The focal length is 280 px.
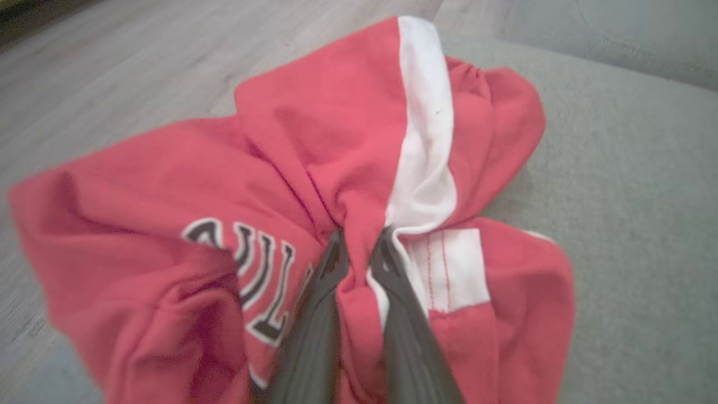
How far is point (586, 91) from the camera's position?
0.165 m

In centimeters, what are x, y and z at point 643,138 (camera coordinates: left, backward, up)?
(-15.3, -14.0, 4.1)

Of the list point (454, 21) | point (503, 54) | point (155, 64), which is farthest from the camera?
point (454, 21)

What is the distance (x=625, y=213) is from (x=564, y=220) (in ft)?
0.094

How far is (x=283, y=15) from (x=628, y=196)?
1278 millimetres

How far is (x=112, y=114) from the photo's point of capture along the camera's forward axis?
0.761m

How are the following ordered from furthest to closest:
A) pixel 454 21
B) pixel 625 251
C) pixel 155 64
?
pixel 454 21
pixel 155 64
pixel 625 251

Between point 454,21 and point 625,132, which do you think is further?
point 454,21

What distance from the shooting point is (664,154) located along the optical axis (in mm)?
133

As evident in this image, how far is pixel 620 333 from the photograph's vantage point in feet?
0.295

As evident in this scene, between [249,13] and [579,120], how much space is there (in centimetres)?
131.4

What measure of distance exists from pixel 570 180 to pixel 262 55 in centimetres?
101.7

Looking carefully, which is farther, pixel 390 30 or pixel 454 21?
pixel 454 21

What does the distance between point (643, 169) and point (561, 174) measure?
0.140 feet

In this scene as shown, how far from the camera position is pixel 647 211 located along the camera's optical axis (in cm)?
11.4

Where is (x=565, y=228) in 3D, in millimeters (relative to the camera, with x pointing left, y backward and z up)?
(-86, -112, -6)

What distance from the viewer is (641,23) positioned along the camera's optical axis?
0.299 m

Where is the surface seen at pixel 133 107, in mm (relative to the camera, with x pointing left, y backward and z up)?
(660, -773, 312)

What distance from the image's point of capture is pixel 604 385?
8.2cm

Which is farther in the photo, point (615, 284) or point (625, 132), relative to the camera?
point (625, 132)

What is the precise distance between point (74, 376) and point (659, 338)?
22.0cm

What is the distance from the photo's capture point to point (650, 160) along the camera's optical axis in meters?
0.131

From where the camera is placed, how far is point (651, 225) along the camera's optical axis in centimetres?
11.1
